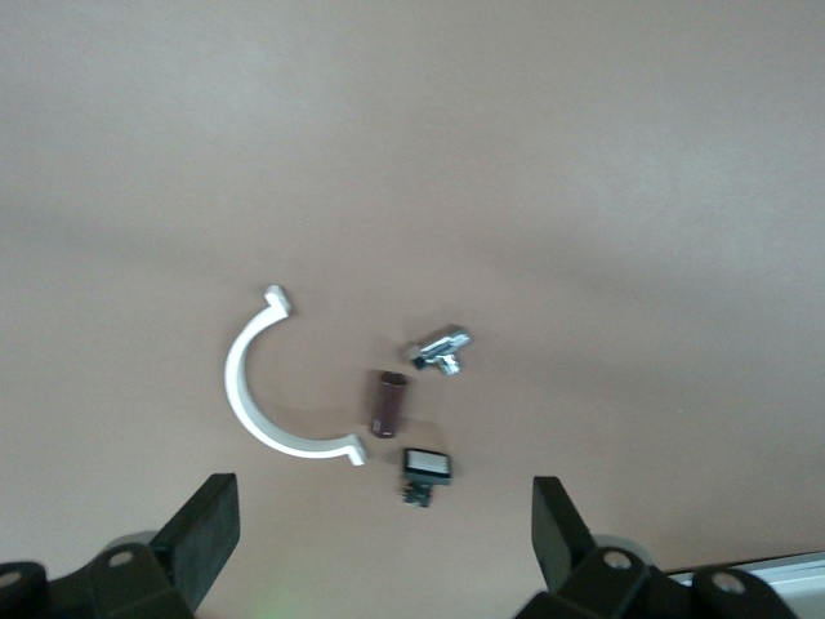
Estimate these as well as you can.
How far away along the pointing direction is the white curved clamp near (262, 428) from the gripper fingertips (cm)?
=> 33.1 centimetres
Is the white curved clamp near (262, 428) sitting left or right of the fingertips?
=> left
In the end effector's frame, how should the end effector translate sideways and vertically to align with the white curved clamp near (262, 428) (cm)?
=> 14.5 centimetres left and 8.1 centimetres down
